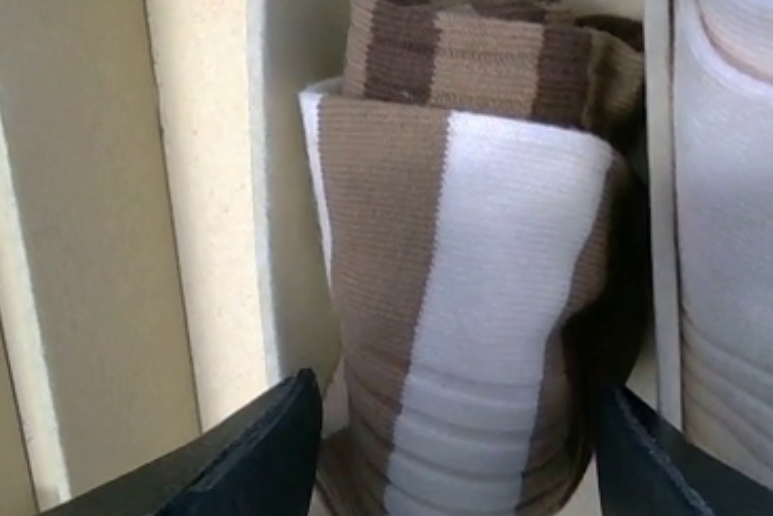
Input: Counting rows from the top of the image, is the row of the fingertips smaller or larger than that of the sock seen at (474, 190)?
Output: Larger
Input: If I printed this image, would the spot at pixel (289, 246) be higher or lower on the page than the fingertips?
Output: Higher
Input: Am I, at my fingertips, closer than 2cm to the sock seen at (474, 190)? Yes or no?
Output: No
